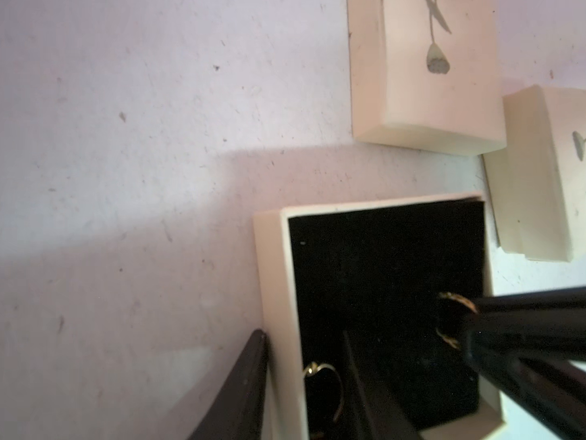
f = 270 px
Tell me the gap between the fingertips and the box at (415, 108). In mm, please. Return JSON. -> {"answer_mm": 100}
